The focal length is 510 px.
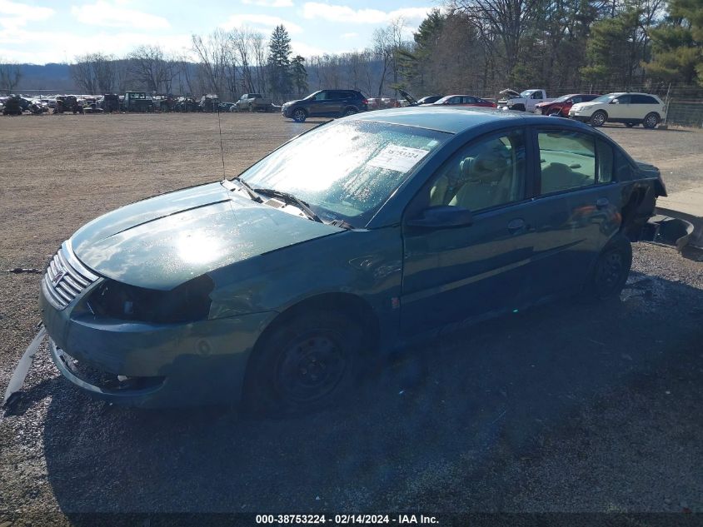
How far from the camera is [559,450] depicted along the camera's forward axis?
2.79m

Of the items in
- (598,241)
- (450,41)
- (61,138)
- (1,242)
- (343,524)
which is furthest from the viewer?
(450,41)

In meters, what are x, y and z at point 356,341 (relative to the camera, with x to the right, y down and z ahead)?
(0.03, 0.47, 3.08)

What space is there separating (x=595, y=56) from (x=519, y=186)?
4696 centimetres

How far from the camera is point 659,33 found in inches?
1370

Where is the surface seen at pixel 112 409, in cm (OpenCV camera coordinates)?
(-142, 87, 305)

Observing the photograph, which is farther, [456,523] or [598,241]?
[598,241]

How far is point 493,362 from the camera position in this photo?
366 cm

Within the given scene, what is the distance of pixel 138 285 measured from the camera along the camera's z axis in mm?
2566

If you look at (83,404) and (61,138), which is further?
(61,138)

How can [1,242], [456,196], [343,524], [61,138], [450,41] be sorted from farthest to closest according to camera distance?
[450,41]
[61,138]
[1,242]
[456,196]
[343,524]

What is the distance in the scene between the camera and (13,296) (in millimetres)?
4510

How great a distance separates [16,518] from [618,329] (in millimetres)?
4226

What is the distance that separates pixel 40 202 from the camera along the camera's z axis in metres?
8.52

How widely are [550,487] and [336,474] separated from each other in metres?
1.06

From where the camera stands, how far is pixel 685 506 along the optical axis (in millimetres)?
2429

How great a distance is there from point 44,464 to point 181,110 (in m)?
49.0

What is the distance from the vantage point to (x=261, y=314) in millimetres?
2605

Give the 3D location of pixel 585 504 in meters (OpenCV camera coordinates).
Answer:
(1.11, 1.14, 2.43)

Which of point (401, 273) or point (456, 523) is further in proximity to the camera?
point (401, 273)

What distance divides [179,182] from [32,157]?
23.0 feet

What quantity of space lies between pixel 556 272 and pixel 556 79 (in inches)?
2034

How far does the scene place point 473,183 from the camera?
349cm
